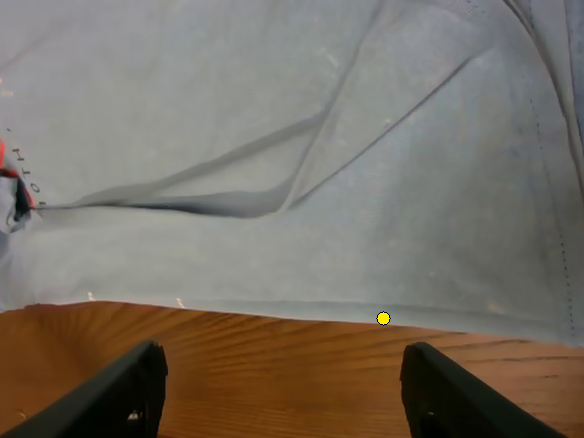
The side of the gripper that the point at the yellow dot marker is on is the right.
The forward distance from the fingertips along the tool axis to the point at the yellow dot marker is 10.6 cm.
